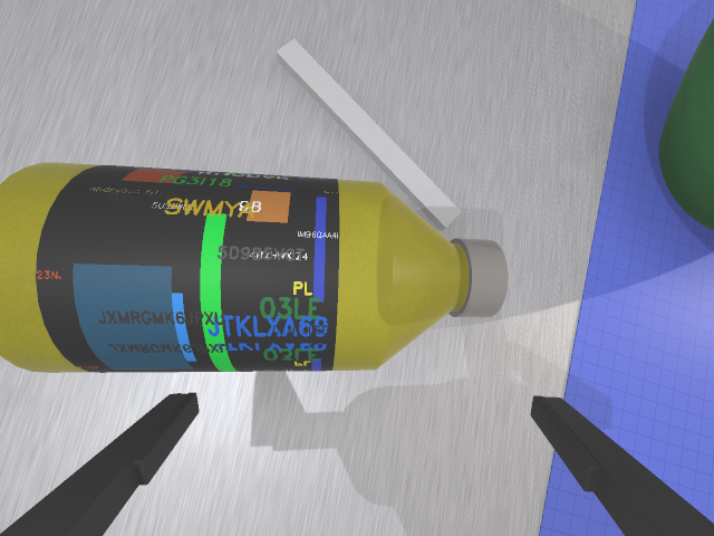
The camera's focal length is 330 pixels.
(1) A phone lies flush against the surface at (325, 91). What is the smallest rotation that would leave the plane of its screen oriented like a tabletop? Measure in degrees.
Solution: around 1 degree
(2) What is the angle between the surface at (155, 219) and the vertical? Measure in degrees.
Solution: around 77 degrees
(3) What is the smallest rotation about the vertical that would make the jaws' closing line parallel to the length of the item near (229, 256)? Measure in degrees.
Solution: around 0 degrees
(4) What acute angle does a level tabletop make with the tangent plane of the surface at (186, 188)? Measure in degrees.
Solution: around 36 degrees
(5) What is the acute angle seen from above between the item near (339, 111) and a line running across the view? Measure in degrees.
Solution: around 46 degrees
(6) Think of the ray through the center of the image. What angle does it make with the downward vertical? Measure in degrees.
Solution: around 11 degrees
